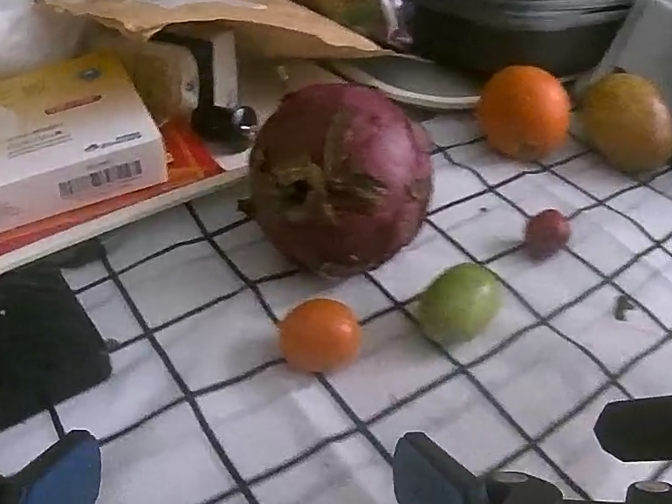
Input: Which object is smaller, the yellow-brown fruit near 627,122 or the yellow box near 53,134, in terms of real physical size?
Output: the yellow-brown fruit
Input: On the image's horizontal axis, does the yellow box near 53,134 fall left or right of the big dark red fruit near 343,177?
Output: left
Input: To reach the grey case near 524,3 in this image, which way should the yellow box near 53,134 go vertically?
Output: up
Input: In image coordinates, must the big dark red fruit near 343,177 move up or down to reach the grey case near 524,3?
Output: up
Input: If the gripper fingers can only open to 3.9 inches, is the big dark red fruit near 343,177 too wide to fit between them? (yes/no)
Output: no
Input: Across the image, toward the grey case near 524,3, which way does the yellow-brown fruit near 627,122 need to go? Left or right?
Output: left
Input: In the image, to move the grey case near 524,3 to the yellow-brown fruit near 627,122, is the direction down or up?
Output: down
